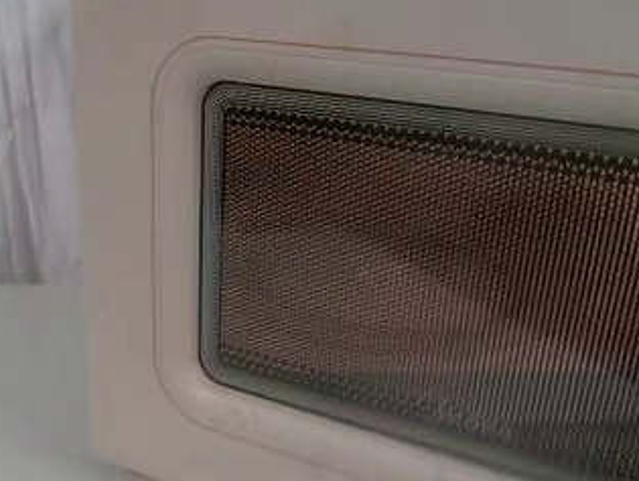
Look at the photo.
Input: Find the depth of the door @ x=510, y=309.
Output: 29.6 cm
Input: Distance from camera to the spot at pixel x=23, y=15: does it exceed 28 cm? True or false?
Output: true
Input: So how far away from us is the spot at pixel x=199, y=159 in this picture?
Output: 32.9 cm
